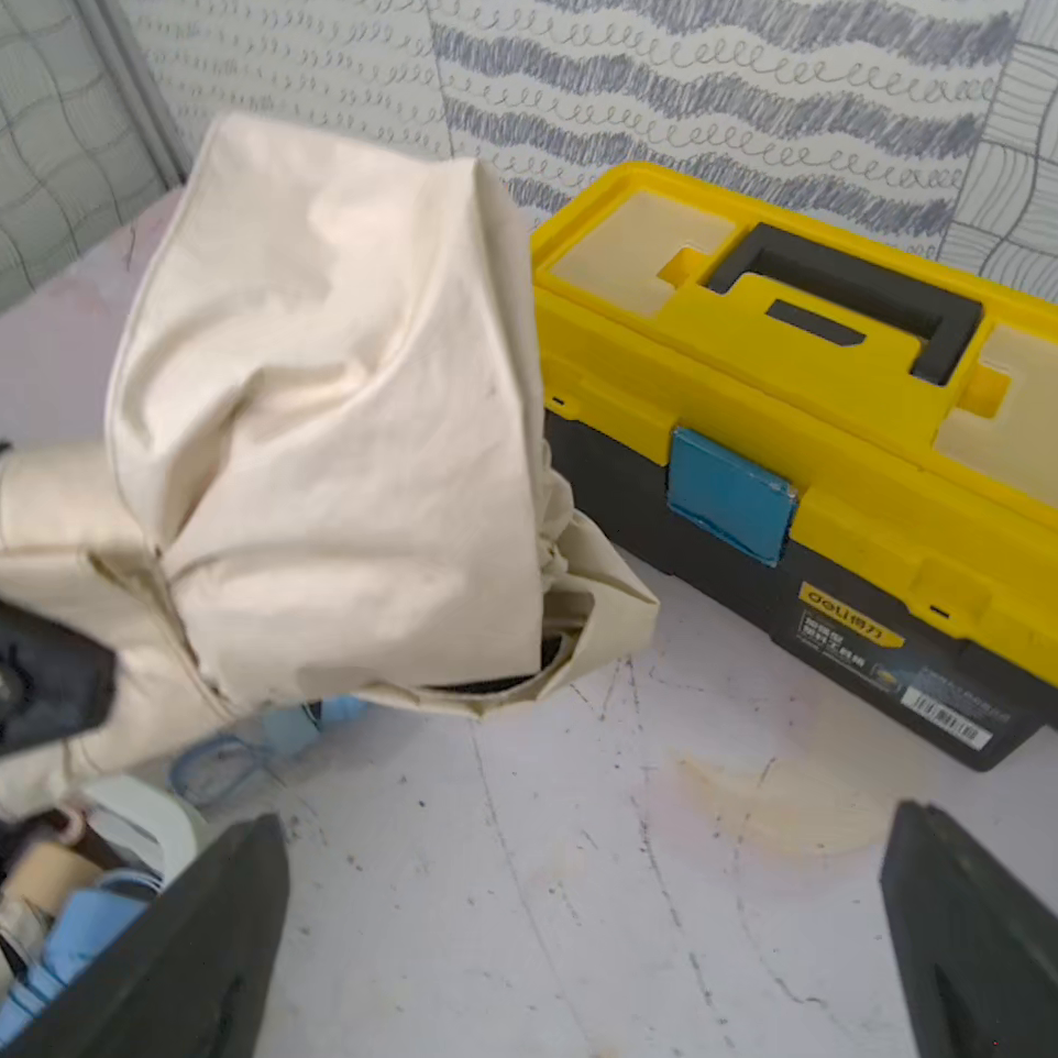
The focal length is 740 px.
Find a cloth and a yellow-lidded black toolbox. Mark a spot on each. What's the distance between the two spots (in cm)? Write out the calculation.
Cloth: at (312, 526), depth ≈ 13.4 cm
Yellow-lidded black toolbox: at (906, 458), depth ≈ 31.4 cm
Offset in the image plane ≈ 18.8 cm
Depth offset = 31.4 - 13.4 = 18.0 cm
Total distance = sqrt(offset in the image plane^2 + depth offset^2) = sqrt(18.8^2 + 18.0^2) = 26.0 cm
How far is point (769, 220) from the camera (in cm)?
42.7
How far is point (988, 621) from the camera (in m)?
0.302
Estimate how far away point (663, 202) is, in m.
0.444
